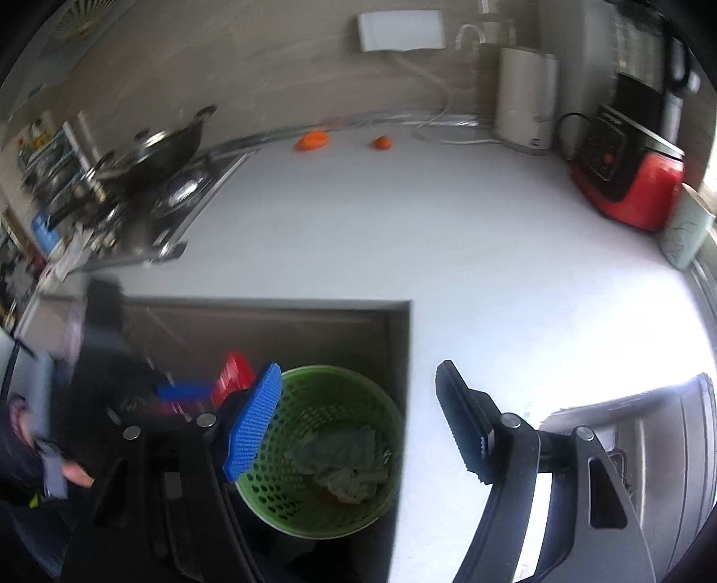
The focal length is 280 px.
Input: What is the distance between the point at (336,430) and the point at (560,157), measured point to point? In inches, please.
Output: Approximately 31.4in.
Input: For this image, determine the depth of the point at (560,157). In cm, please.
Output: Approximately 45.0cm.
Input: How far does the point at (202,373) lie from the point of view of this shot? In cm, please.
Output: Approximately 62.1cm.
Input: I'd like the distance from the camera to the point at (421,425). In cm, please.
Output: Approximately 20.2cm.
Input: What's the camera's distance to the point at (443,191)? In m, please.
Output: Approximately 0.397m.
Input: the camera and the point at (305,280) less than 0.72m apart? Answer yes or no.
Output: Yes.
